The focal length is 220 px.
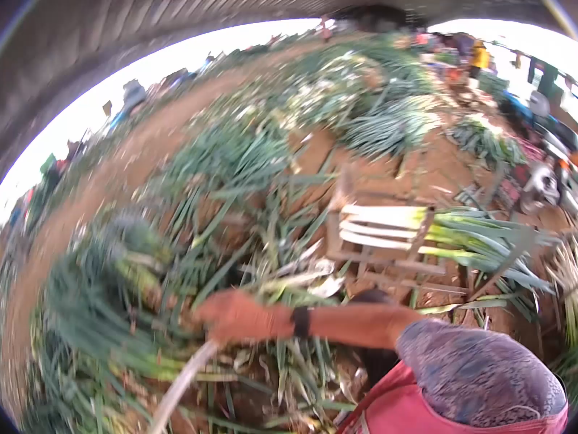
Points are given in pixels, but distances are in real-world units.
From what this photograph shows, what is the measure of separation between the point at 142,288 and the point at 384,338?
0.969 meters

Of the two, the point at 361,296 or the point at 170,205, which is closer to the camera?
the point at 361,296

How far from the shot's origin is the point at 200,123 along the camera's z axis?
2131 mm

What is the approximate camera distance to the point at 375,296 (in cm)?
75.7

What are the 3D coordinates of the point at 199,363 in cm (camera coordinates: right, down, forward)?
(-16.8, 26.7, 32.1)

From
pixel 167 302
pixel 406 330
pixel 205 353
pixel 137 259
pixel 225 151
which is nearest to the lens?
pixel 406 330

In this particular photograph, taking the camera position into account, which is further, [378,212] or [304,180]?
[304,180]

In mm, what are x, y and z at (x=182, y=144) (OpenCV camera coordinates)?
(-1077, -740, 1979)

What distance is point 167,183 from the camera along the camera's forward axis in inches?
60.28

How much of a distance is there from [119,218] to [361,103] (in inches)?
86.13

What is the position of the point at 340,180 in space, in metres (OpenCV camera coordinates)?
(0.182, -0.130, 0.765)

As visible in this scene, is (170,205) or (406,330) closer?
(406,330)

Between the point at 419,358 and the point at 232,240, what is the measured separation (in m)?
0.980

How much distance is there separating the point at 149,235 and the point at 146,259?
22.9 cm

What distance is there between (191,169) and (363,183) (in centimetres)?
119.5

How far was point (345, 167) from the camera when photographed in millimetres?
797

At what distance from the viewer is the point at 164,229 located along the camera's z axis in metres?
1.154

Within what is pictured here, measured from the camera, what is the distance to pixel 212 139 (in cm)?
174.6

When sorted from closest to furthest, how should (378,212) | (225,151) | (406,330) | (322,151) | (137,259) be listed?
(406,330), (378,212), (137,259), (322,151), (225,151)

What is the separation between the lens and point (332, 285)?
0.777 metres

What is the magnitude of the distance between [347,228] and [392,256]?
27.0 cm

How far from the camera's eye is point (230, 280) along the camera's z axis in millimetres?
860

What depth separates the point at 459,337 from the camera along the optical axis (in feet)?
0.493
